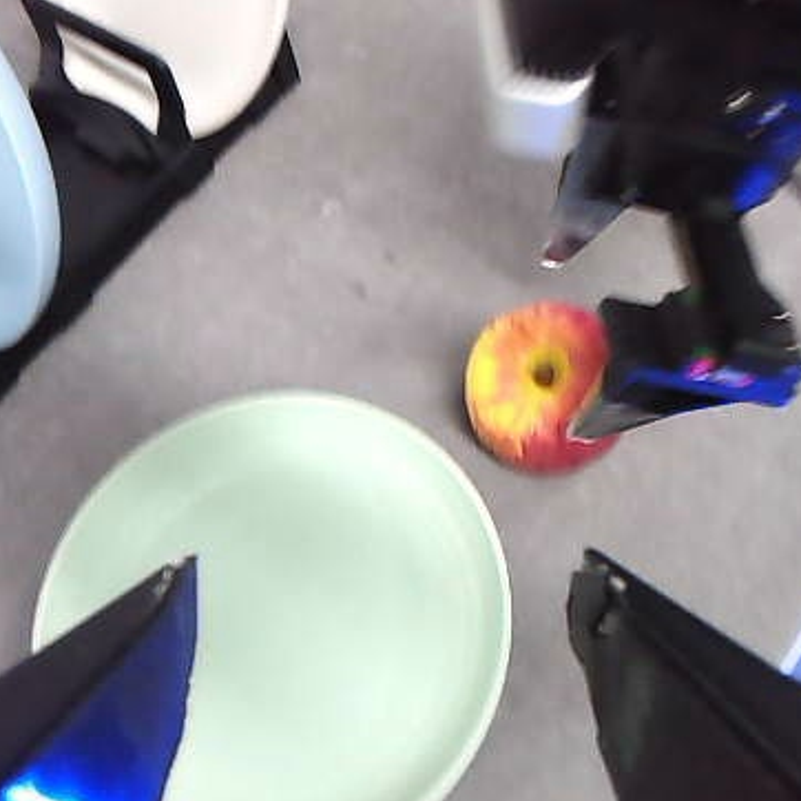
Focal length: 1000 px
fingertip-to-apple at (536, 366) distance (cm) = 29.2
gripper lateral delta to the green plate at (355, 583) (cm) = left by 1.5
the green plate at (355, 583) distance to camera (cm) = 44.6
